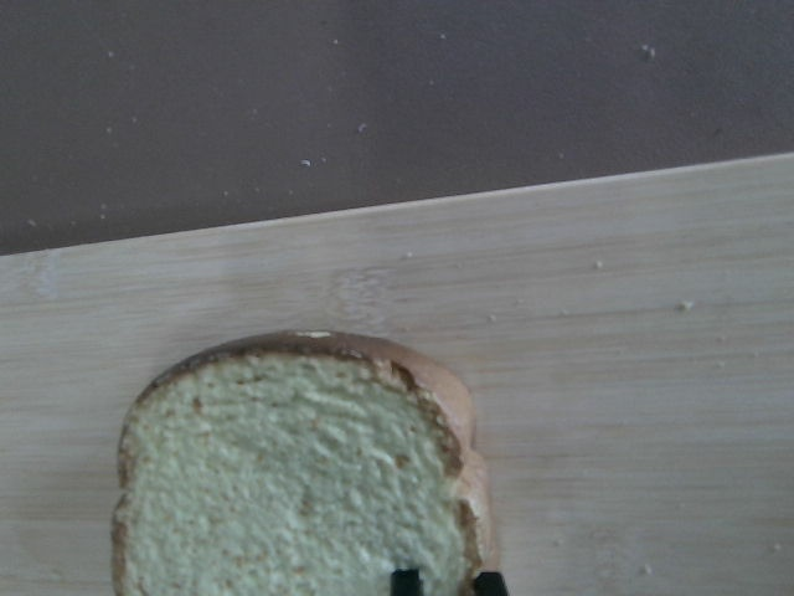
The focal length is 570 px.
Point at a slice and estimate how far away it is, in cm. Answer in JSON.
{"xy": [295, 465], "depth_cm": 13.5}
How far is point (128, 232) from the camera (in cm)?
20.2
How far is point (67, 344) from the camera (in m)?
0.19
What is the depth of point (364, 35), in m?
0.18
